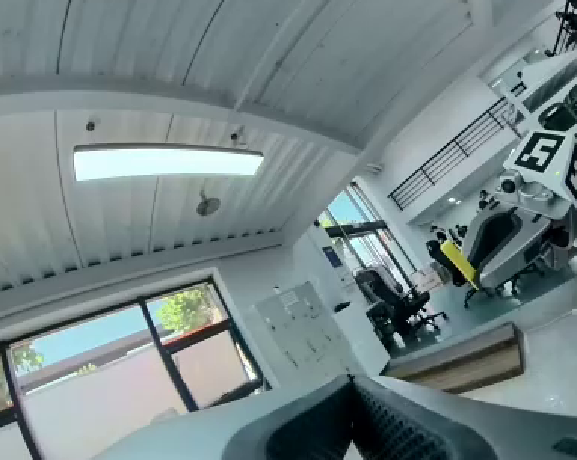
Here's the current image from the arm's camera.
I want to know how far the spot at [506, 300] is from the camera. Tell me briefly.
The depth is 218 centimeters.
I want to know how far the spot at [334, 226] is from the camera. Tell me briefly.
The depth is 668 centimeters.
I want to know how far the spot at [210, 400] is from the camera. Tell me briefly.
The depth is 266 centimeters.
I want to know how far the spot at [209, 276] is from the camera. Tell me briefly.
The depth is 378 centimeters.
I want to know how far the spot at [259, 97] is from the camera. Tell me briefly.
The depth is 205 centimeters.
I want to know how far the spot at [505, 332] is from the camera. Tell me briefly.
The depth is 172 centimeters.
